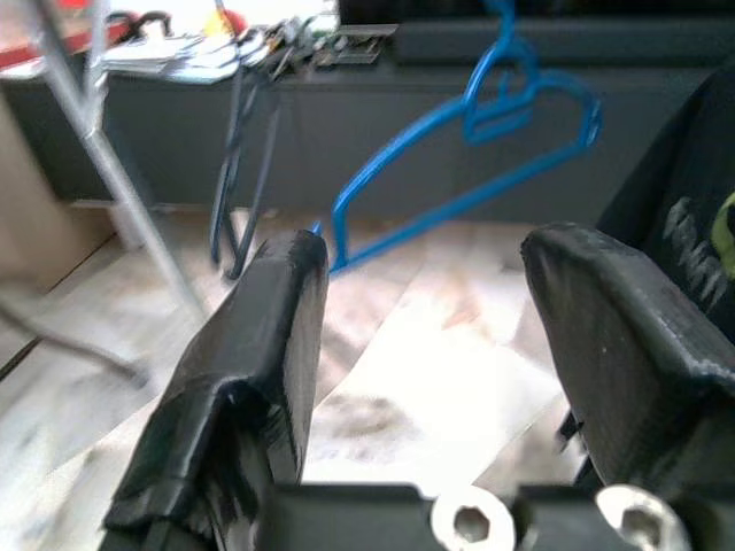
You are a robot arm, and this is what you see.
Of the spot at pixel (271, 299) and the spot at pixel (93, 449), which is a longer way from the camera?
The spot at pixel (93, 449)
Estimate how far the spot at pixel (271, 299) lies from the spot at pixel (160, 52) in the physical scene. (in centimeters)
124.7 cm
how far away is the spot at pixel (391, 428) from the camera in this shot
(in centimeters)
96.5 cm
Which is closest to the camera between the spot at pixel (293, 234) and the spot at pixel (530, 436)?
The spot at pixel (293, 234)
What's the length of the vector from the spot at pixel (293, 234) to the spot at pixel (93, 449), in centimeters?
108.0 cm
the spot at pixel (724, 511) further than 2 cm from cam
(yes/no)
Yes
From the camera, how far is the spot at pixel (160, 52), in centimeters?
109.1 cm
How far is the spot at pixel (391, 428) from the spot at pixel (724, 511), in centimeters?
96.2 cm
